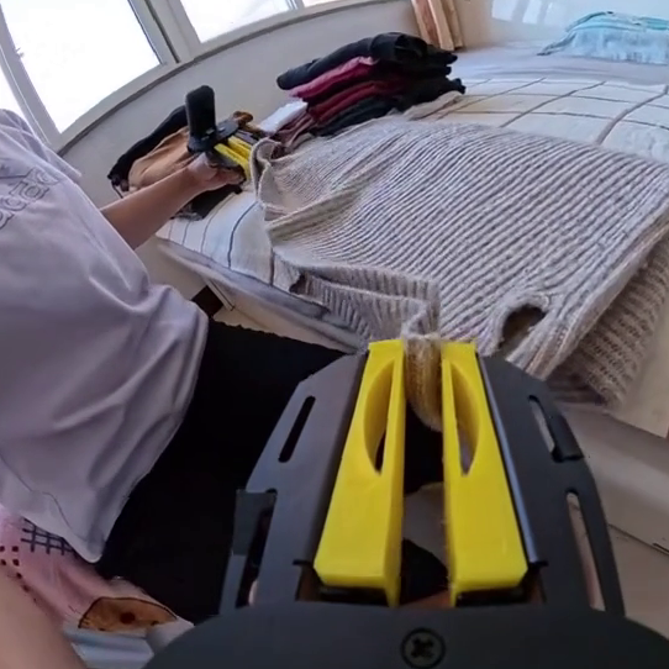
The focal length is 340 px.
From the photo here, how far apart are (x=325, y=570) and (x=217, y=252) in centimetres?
75.6

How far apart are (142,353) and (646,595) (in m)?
0.897

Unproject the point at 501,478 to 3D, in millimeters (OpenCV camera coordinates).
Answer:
(36, 31, 65)

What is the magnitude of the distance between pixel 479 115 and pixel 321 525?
2.537ft

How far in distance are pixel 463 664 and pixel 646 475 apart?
0.268 metres

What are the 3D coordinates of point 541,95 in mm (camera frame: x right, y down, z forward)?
(425, -584, 608)

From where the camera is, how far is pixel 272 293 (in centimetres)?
57.6

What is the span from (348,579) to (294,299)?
1.586 feet

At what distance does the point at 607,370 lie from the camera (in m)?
0.155

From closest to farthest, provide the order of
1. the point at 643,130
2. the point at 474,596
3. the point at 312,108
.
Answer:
the point at 474,596 < the point at 643,130 < the point at 312,108

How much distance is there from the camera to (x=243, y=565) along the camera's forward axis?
0.061 meters

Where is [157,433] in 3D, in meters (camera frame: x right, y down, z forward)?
(-0.204, 0.101, 0.362)

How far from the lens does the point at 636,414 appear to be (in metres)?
0.162

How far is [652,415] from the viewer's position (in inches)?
6.03

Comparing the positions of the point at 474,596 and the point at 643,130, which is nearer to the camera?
the point at 474,596

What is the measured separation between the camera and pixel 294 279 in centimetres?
47.7

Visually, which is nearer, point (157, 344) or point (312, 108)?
point (157, 344)

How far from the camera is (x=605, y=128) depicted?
385 mm

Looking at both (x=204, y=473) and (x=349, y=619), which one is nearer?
(x=349, y=619)

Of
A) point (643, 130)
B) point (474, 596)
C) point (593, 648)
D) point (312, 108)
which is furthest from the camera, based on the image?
point (312, 108)

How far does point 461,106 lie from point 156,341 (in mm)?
778

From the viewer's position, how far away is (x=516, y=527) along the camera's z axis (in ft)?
0.178

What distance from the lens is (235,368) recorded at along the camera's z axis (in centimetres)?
44.0
